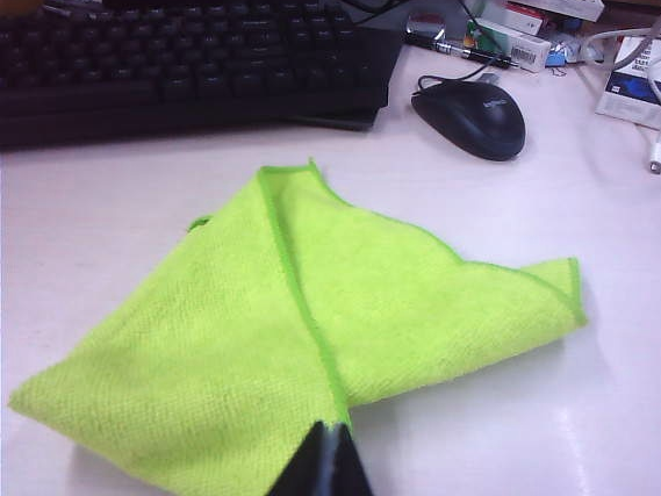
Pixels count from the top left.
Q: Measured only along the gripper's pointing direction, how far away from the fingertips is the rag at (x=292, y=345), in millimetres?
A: About 100 millimetres
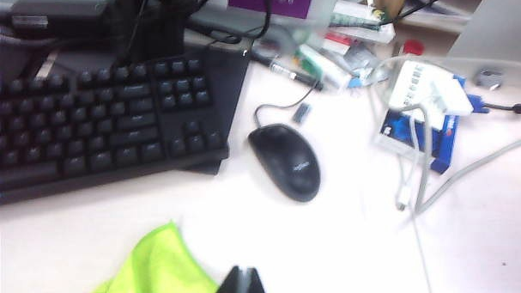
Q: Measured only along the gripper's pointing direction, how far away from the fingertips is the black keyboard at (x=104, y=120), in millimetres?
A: About 293 millimetres
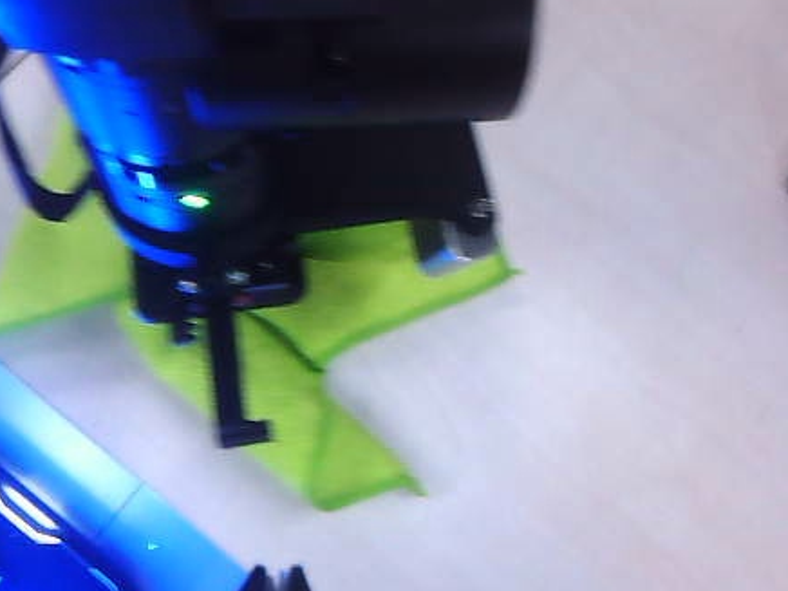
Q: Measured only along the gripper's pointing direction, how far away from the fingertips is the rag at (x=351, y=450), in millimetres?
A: About 199 millimetres
